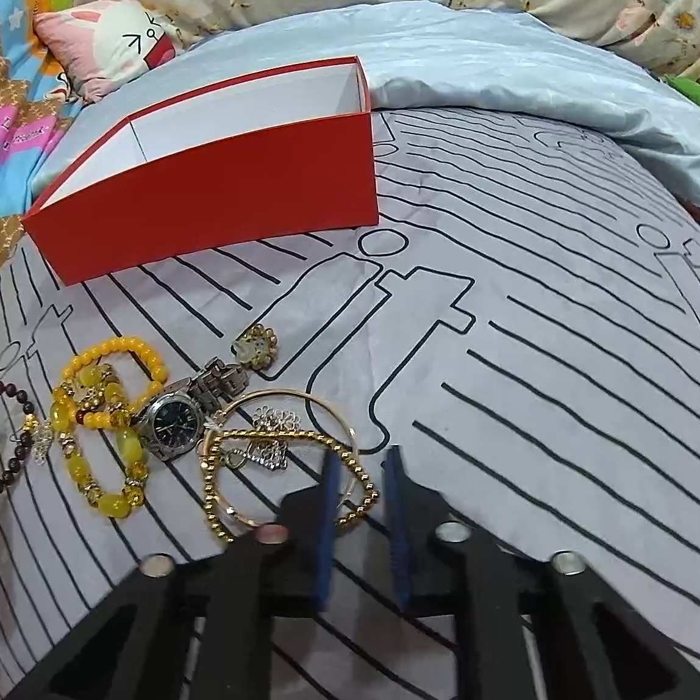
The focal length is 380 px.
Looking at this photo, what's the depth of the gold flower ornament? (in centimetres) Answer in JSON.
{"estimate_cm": 15.4}
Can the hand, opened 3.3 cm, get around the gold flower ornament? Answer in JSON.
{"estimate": true}
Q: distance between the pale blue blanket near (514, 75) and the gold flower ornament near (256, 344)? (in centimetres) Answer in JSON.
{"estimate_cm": 41.0}
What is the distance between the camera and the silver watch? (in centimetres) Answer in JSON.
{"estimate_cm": 13.4}
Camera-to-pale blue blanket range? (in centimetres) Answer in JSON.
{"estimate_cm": 30.1}
